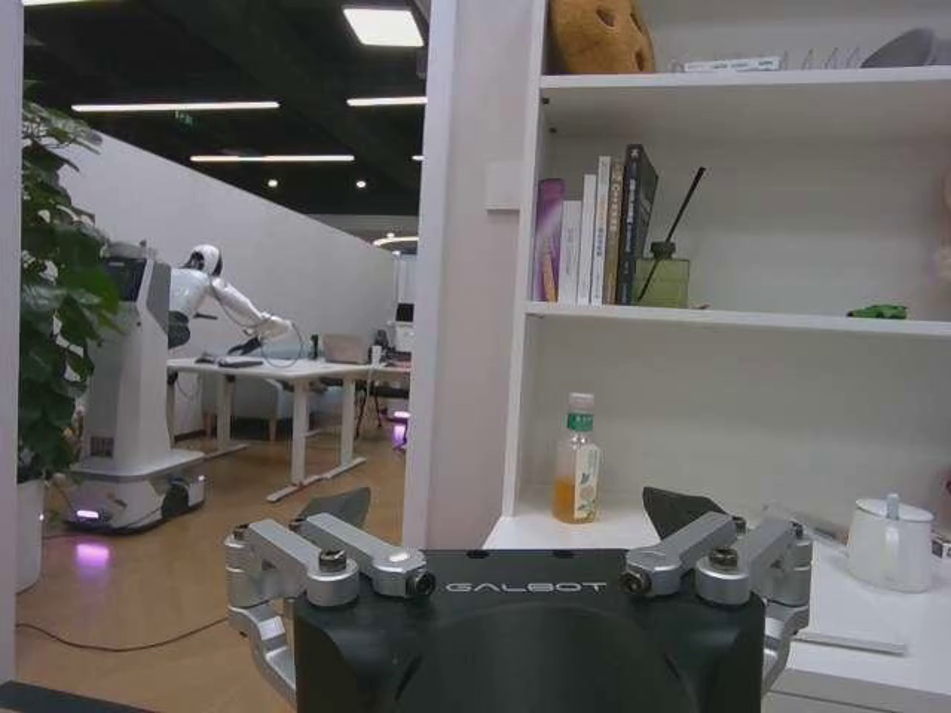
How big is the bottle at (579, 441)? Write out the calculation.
Actual size: about 20.1 cm
Edges: (573, 522), (583, 393)
Size in pixels = sqrt((583 - 573)^2 + (522 - 393)^2) = 129 px
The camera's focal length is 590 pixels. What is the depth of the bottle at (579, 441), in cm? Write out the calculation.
Depth = focal length * actual size / size in pixels = 590 * 20.1 / 129 = 91.9 cm
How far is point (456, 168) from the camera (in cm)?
117.6
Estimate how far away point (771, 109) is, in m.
0.905
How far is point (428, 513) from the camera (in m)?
1.215
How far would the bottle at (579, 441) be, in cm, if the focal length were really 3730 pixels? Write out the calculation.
Depth = focal length * actual size / size in pixels = 3730 * 20.1 / 129 = 581.2 cm
